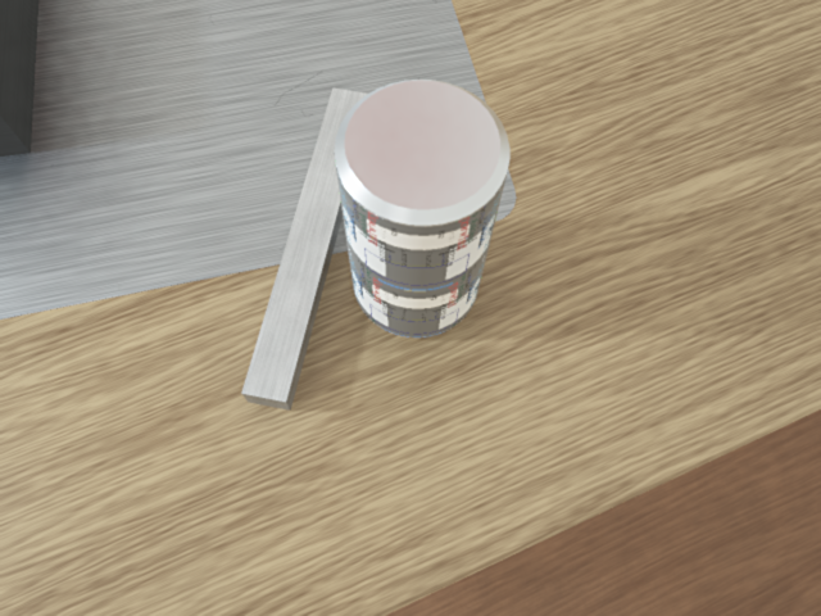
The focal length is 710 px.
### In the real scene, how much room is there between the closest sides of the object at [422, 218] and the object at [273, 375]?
0.014 m.

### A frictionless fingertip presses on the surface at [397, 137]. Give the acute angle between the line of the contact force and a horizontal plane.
90°.

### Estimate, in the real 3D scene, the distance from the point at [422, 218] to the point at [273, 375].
0.127 m.

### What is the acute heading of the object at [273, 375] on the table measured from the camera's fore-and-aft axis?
9°.

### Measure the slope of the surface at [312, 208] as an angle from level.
0°.

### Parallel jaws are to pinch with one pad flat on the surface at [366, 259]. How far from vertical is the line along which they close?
90°.

